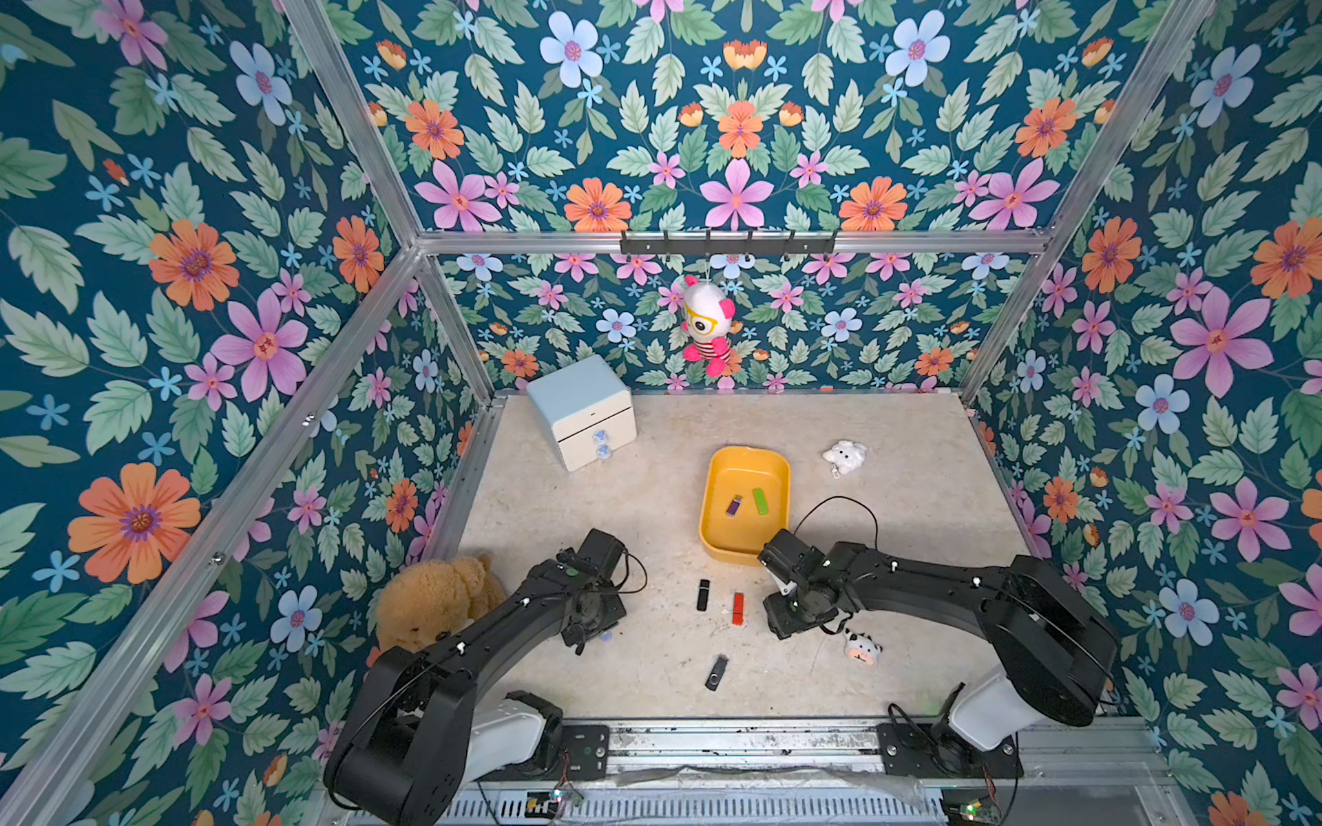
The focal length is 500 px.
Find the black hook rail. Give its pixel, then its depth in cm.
(666, 246), 93.6 cm
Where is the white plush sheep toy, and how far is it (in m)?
(847, 458), 1.065 m
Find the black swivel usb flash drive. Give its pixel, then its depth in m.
(713, 680), 0.814 m
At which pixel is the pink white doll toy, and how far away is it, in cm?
(709, 311), 97.9 cm
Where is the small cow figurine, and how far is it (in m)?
(863, 649), 0.825 m
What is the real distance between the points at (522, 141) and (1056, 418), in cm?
108.5
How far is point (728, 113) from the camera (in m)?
0.795
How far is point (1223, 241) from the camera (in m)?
0.659
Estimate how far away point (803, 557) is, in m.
0.708
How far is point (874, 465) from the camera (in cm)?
110.5
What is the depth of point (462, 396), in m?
1.181
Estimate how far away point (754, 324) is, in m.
1.120
